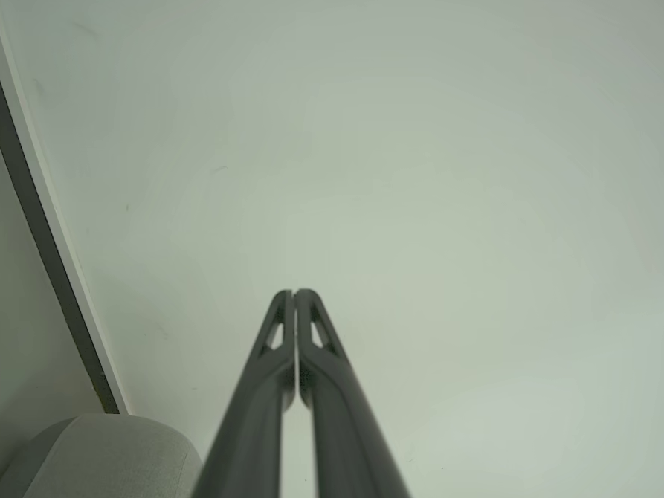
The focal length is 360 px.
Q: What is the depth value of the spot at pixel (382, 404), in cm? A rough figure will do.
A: 91 centimetres from the camera.
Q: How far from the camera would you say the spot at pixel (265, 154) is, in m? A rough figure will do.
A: It's about 0.60 metres away.
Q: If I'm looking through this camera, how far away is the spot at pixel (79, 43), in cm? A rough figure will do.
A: Estimated at 50 centimetres.
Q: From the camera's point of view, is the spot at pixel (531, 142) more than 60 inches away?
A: No.
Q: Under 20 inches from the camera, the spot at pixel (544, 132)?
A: No.
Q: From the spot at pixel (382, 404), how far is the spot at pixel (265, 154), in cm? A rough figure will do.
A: About 68 centimetres.
